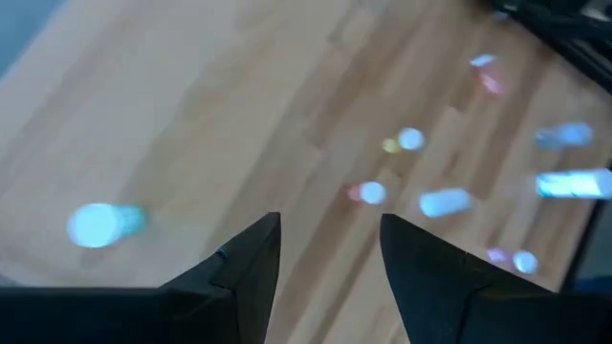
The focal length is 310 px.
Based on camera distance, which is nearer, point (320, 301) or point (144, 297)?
point (144, 297)

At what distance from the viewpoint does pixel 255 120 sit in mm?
265

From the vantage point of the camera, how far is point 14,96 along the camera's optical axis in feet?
0.763

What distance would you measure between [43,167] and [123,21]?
0.432ft

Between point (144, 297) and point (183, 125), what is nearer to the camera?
point (144, 297)

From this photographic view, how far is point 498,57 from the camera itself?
502mm

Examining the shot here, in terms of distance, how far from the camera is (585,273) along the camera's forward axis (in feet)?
1.646

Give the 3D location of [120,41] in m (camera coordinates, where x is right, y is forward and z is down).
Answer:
(-0.153, 0.249, -0.108)

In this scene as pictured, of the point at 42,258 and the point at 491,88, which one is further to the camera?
the point at 491,88

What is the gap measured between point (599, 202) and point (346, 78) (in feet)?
1.581

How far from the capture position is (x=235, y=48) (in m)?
0.267

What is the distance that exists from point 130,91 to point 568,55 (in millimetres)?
662

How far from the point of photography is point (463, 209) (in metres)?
0.469

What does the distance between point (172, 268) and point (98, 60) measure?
17.6 centimetres

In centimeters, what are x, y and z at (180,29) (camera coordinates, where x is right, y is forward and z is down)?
(-10.8, 25.9, -12.3)

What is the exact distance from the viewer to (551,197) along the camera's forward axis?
503 millimetres

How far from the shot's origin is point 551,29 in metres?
0.500
